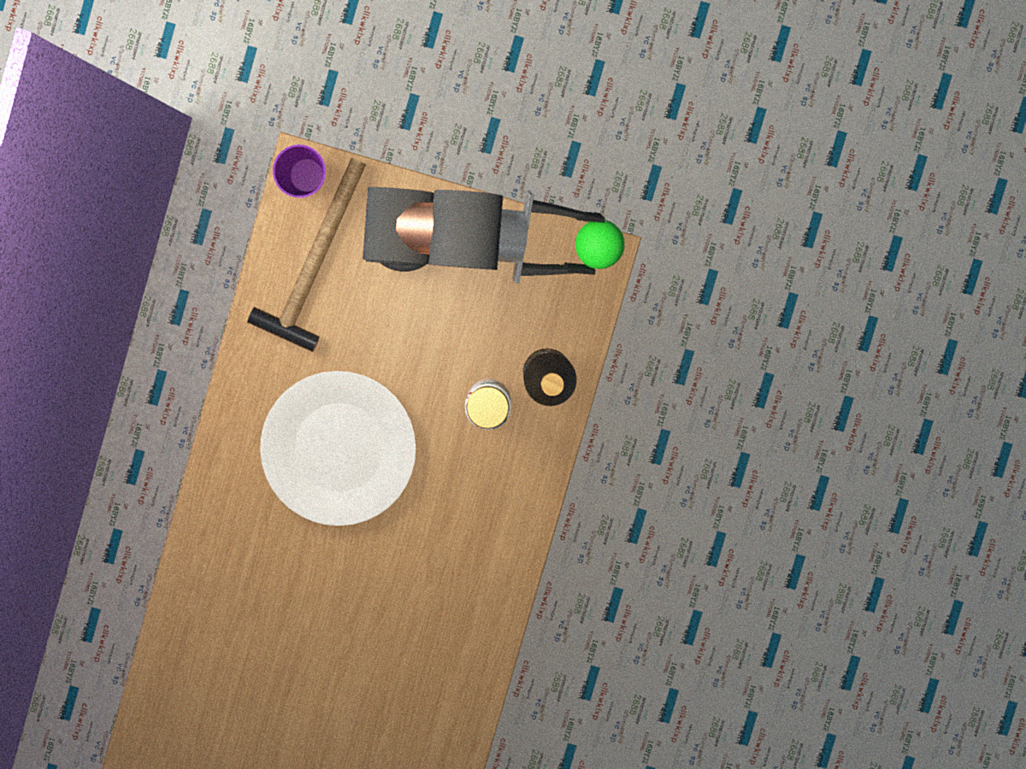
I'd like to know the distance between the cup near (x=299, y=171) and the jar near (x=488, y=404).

Roughly 0.48 m.

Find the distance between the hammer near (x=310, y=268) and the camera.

Roughly 2.44 m.

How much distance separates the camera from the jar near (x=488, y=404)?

Roughly 2.33 m.

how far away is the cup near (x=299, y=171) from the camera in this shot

Roughly 2.45 m.

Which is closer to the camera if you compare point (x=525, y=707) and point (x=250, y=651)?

Point (x=250, y=651).

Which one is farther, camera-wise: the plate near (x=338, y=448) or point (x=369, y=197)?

The plate near (x=338, y=448).

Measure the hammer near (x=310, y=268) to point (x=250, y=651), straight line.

Roughly 0.61 m.

